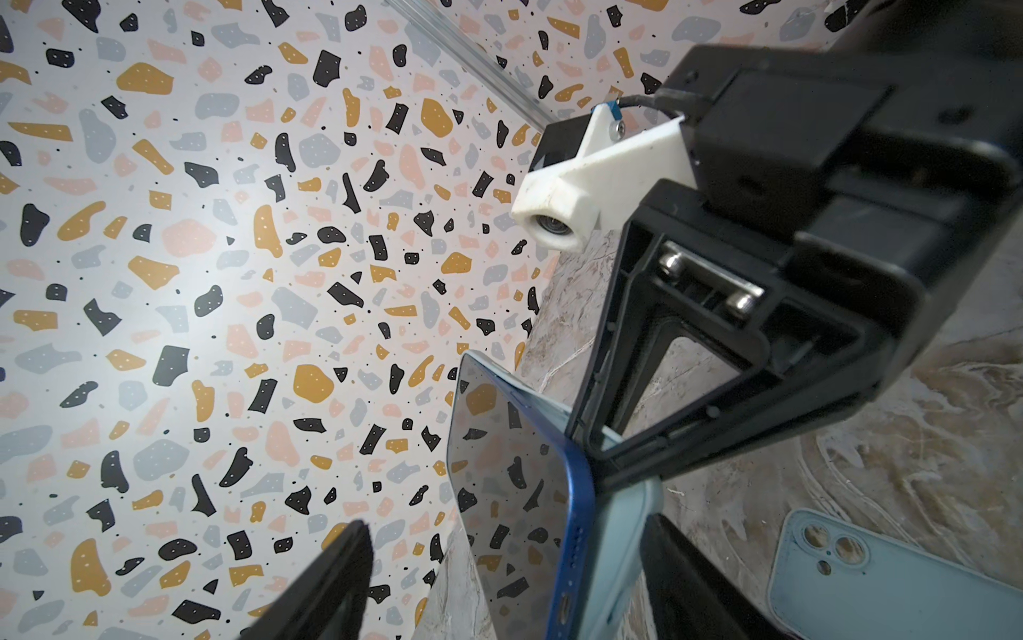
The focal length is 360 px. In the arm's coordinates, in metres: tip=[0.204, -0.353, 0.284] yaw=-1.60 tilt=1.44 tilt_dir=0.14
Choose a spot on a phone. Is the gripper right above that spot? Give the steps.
Phone: pixel (517, 468)
Where the gripper would land: (547, 560)
Error right in the image ~ -0.005 m
Error up in the image ~ 0.028 m
Image right, in the arm's axes = (cos(yaw), sin(yaw)) = (cos(-1.60), sin(-1.60)) = (-0.029, -1.000)
Image up, in the arm's axes = (-sin(yaw), cos(yaw)) = (1.000, -0.029)
Move = error right * image right + error up * image up = -0.005 * (-0.029, -1.000) + 0.028 * (1.000, -0.029) = (0.028, 0.004) m
Target = tip + move = (0.204, -0.353) + (0.028, 0.004) = (0.232, -0.349) m
Length of the move = sqrt(0.028**2 + 0.004**2) = 0.028 m
Lined up (within 0.02 m)? 0.028 >= 0.02, so no
